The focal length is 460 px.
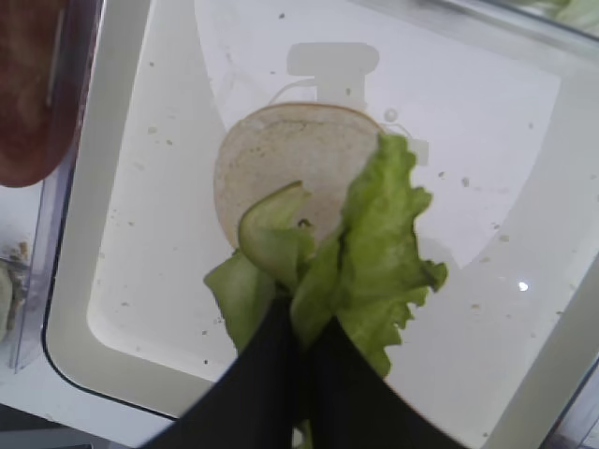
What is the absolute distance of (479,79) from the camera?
20.3cm

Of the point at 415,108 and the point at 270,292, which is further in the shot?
the point at 415,108

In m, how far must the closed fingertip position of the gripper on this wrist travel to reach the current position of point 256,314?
0.01

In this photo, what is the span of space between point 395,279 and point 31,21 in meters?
0.16

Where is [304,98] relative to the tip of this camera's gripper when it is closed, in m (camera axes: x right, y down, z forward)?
(0.001, -0.085, 0.091)

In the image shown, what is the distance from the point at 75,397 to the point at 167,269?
0.341 ft

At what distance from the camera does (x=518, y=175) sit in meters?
0.21

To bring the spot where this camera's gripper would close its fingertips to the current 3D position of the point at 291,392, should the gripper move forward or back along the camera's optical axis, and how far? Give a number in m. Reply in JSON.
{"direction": "back", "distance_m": 0.020}

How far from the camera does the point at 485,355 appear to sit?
0.24m

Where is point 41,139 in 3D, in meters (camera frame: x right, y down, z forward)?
(-0.109, -0.030, 0.193)

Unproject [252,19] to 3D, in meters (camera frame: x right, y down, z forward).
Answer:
(-0.022, -0.084, 0.203)

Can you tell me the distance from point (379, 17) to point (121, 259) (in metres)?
0.17

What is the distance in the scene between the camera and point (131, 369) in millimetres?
253

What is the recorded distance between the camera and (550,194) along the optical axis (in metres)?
0.21

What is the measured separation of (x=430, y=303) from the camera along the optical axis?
9.31 inches

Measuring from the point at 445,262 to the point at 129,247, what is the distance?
162 mm

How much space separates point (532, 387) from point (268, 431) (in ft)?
0.75

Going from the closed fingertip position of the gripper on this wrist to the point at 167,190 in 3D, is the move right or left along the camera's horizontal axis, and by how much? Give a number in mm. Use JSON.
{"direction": "left", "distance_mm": 67}

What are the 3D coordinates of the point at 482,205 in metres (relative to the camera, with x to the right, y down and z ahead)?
(0.086, -0.002, 0.219)

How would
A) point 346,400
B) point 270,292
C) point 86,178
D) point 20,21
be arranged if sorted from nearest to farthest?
1. point 346,400
2. point 270,292
3. point 20,21
4. point 86,178

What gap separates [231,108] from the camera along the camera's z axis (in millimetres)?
214

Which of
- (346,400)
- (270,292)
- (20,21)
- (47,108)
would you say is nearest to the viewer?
(346,400)

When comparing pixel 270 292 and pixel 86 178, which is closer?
pixel 270 292

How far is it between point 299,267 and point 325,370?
0.121 feet

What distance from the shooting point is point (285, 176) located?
0.21 metres

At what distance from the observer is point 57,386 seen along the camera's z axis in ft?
0.88

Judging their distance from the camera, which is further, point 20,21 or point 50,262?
point 50,262
